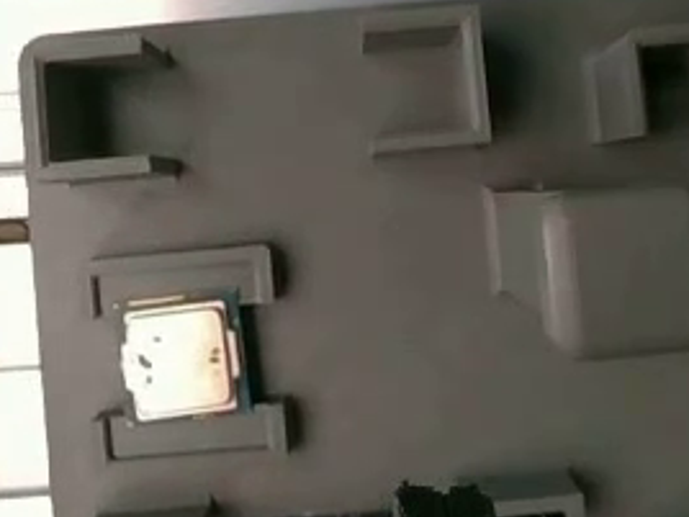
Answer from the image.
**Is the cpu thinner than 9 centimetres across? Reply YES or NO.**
YES

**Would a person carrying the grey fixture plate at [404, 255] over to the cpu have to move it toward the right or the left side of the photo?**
left

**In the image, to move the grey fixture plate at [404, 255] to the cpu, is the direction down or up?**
down

